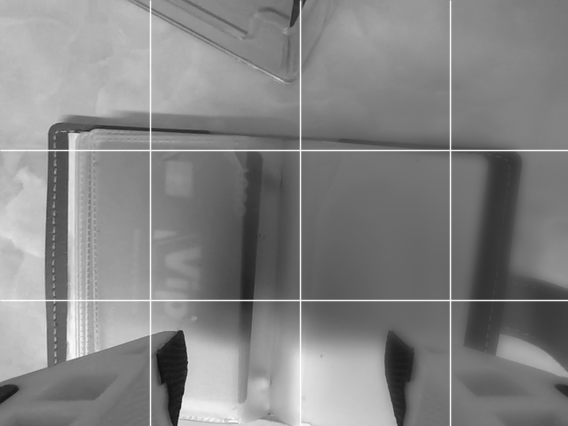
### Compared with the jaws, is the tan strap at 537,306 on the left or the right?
right

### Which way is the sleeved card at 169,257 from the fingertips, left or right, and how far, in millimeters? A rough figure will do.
38 mm to the left

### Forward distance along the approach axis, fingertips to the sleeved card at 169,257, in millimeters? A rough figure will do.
29 mm

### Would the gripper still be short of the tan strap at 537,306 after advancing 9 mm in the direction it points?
yes

